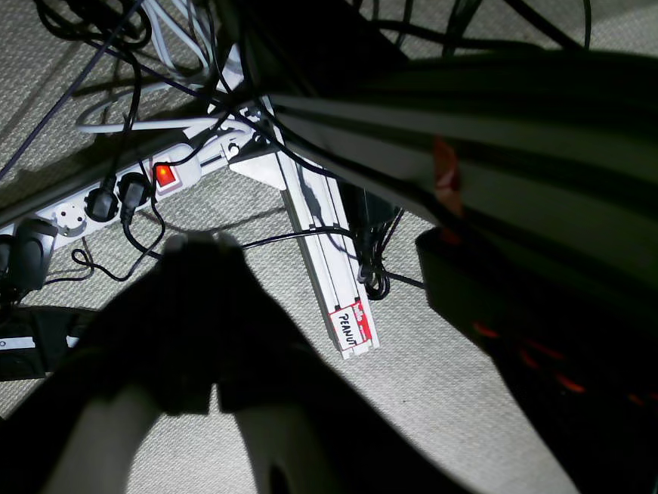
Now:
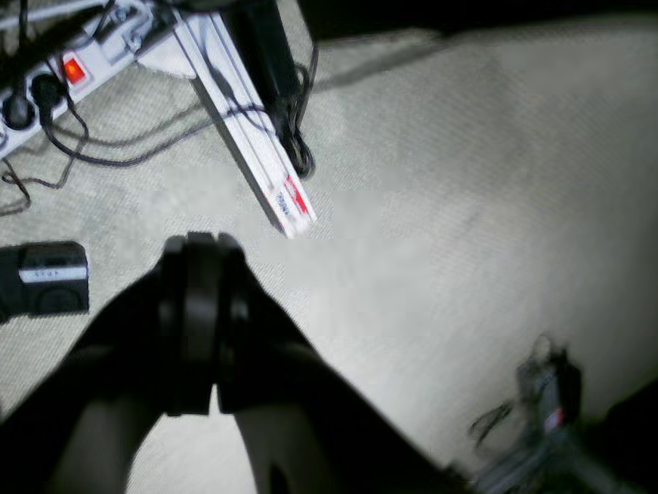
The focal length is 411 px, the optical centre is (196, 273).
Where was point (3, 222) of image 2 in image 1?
[65, 286]
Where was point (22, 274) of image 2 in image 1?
[69, 339]
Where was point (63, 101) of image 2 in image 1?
[147, 201]
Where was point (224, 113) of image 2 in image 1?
[306, 228]
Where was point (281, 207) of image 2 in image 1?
[343, 328]
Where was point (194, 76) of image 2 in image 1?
[284, 188]
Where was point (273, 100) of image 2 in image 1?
[361, 226]
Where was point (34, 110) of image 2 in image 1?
[117, 204]
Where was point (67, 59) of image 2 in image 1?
[161, 162]
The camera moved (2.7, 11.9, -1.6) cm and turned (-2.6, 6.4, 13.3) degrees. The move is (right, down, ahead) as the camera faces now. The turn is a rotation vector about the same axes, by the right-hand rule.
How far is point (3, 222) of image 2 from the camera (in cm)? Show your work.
Same point in image 1: (65, 286)
Lens distortion: small
Without the rotation = (65, 286) rotated by (2.6, -6.4, -13.3) degrees = (18, 304)
Disparity in y = 304 - 222 = 82 px
Pixels from centre = 304 - 273 = 31 px
Depth = (focal length * move down - pixels from centre * move ahead) / disparity = (411 * 11.9 - 31 * (-1.6)) / 82 = (4890.9 - (-49.6)) / 82 = 4940.5 / 82 = 60.2 cm
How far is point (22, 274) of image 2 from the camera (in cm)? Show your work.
Same point in image 1: (69, 339)
Lens distortion: small
Without the rotation = (69, 339) rotated by (2.6, -6.4, -13.3) degrees = (36, 356)
Disparity in y = 356 - 274 = 82 px
Pixels from centre = 356 - 273 = 83 px
Depth = (focal length * move down - pixels from centre * move ahead) / disparity = (411 * 11.9 - 83 * (-1.6)) / 82 = (4890.9 - (-132.8)) / 82 = 5023.7 / 82 = 61.3 cm
